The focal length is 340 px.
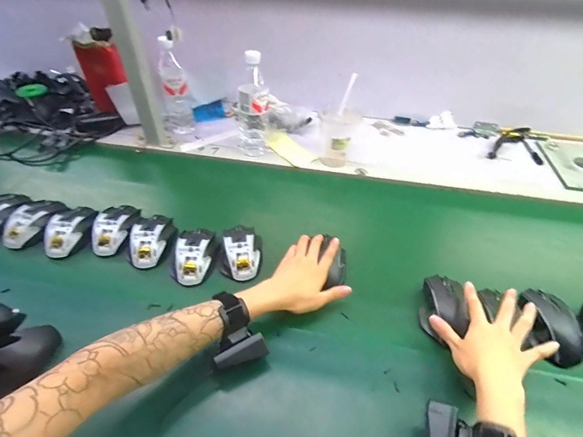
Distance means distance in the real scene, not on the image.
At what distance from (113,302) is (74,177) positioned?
1.298ft

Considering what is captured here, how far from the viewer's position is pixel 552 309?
0.511m

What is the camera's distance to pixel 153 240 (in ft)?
1.969

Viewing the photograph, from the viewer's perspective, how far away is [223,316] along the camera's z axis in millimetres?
428

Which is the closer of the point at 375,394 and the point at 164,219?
the point at 375,394

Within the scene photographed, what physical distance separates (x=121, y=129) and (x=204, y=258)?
534mm

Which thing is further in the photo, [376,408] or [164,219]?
[164,219]

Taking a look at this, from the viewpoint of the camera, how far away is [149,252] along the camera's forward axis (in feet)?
1.946

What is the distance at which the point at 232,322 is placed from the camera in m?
0.433

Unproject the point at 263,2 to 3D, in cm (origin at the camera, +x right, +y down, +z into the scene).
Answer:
(-6.3, -47.9, 75.9)

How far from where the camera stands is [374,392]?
0.447m

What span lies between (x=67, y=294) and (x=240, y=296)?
31.7 cm

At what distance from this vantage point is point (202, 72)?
2.939 ft

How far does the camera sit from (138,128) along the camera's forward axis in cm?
91.7

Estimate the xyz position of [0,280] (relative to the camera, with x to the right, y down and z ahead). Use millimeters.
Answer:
(-481, 102, 564)

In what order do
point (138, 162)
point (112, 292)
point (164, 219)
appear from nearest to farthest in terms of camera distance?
point (112, 292), point (164, 219), point (138, 162)

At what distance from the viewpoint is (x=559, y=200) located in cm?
74.7

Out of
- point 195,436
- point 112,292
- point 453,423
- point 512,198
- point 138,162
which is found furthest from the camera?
point 138,162

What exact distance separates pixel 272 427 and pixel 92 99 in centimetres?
101.5

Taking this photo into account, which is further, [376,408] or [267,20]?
[267,20]

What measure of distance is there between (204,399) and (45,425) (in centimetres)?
18.4

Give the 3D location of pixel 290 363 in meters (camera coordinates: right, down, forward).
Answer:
(-0.001, 0.200, 0.472)

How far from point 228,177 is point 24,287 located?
18.13 inches
